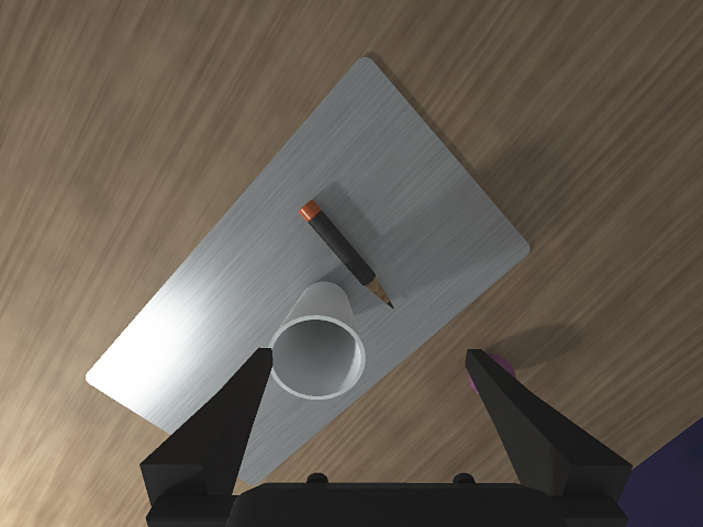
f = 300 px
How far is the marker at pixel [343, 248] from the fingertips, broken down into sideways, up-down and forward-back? Left: 0.6 inches, then up: 0.8 inches, then forward: 4.8 inches
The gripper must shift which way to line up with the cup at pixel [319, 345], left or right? Left
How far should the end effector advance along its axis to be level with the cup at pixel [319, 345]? 4.0 inches
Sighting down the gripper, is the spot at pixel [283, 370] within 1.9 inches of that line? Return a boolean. False
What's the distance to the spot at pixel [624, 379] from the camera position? 12.6 inches
